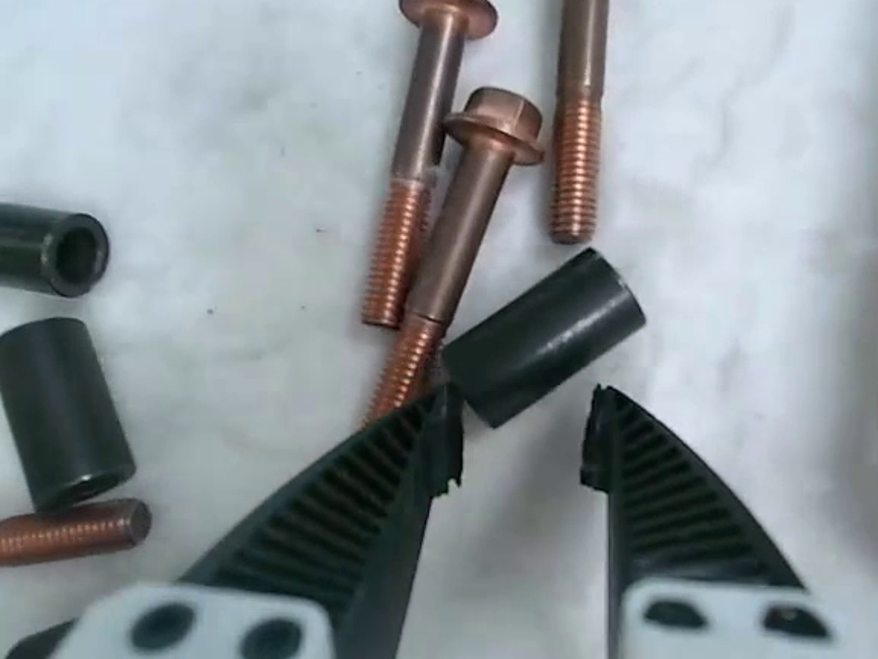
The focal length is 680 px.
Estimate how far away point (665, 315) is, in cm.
15.0
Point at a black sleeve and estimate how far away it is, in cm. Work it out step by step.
Pixel: (540, 337)
Edge pixels: (460, 395), (623, 282)
Size in pixels = √((623 - 460)² + (395 - 282)²) = 198 px
True size ≈ 4.0 cm
Depth = focal length × true size / size in pixels = 680 × 4.0 / 198 = 13.7 cm
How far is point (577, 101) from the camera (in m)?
0.150
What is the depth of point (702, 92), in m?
0.160
